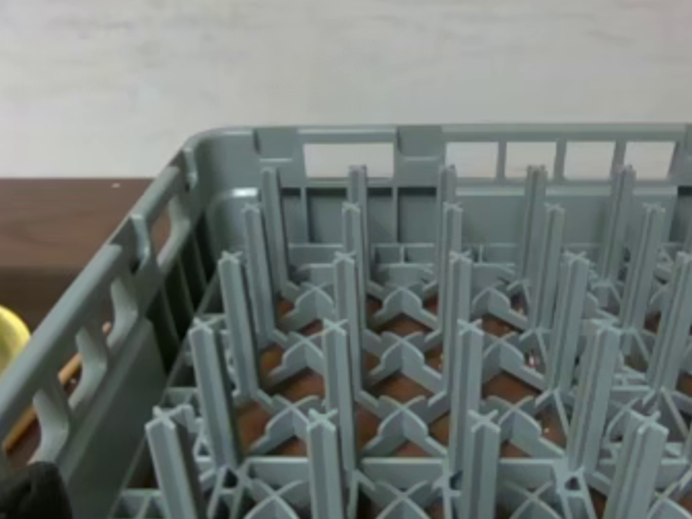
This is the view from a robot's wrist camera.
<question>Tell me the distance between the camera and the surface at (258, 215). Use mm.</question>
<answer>The surface at (258, 215) sits about 388mm away.</answer>
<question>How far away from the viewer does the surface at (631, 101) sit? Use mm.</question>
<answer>543mm.</answer>
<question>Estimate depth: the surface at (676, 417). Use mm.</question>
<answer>Close to 313mm.</answer>
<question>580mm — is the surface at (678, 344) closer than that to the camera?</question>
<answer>Yep</answer>
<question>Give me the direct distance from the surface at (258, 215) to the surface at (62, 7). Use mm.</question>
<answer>Somewhere around 313mm.</answer>
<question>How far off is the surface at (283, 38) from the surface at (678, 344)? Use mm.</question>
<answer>About 390mm.</answer>
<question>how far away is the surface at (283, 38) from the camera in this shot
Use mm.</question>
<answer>Depth: 556mm.</answer>
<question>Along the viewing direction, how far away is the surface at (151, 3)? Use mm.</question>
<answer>The depth is 555mm.</answer>
